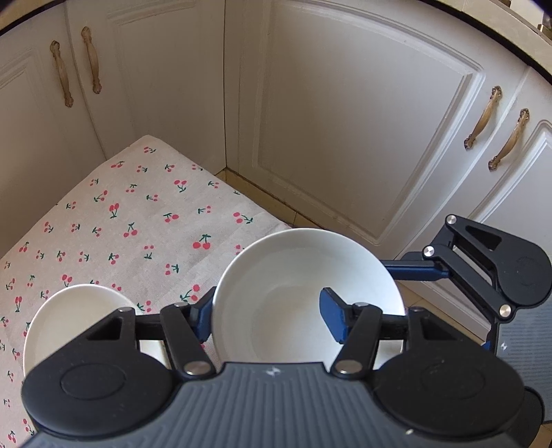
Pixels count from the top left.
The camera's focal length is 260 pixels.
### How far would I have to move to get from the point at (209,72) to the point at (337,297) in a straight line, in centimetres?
About 66.0 cm.

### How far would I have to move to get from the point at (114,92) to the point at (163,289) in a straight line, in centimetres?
About 45.3 cm.

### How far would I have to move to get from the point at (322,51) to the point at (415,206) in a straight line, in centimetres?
About 39.6 cm.

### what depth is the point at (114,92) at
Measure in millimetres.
Close to 392 mm.

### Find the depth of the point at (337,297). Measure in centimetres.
Its depth is about 12.7 cm.

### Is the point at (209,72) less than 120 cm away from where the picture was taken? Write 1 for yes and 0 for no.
1

